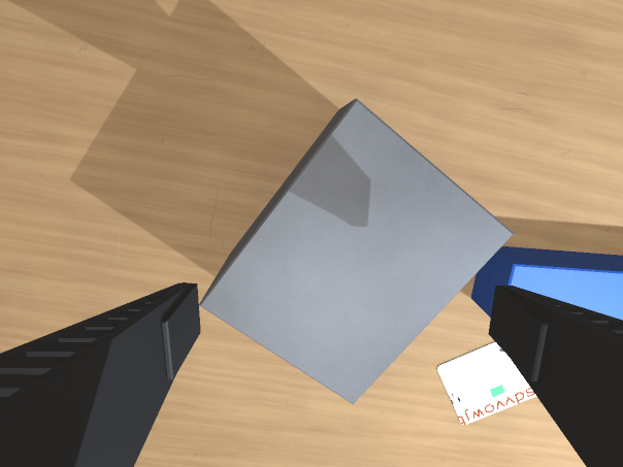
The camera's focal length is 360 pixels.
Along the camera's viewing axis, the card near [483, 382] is 24.0 centimetres out.
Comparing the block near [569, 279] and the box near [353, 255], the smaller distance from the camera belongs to the box.
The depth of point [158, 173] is 19.9 centimetres.
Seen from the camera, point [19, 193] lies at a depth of 20.0 centimetres.
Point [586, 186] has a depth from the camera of 20.6 centimetres.
